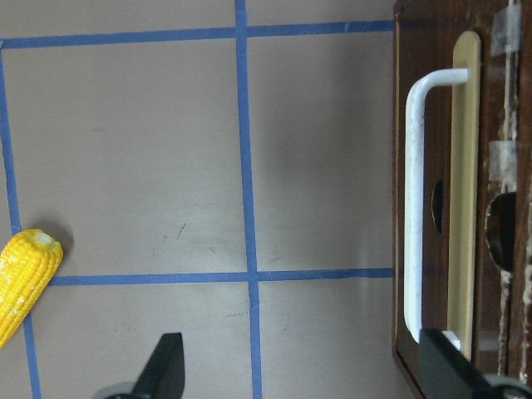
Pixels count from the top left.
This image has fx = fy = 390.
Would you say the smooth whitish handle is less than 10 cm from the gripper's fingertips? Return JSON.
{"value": false}
